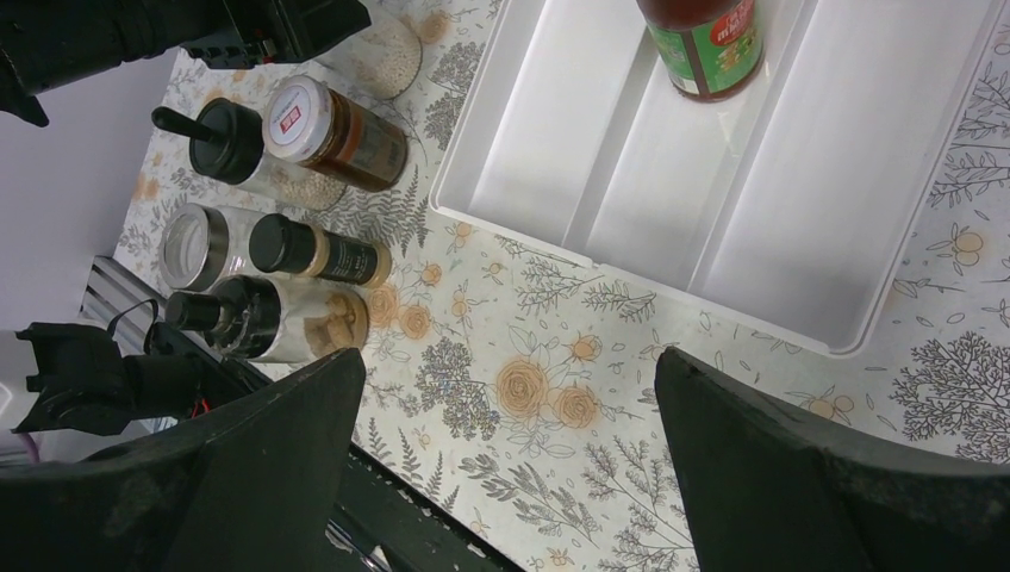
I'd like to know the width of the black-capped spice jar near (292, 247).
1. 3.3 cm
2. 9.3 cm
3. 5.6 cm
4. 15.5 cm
1.
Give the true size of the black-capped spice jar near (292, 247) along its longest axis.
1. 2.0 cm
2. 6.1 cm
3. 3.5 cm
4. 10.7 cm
4.
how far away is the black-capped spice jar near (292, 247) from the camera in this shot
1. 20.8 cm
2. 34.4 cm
2.
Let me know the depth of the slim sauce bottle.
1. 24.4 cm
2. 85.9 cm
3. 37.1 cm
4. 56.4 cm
1.
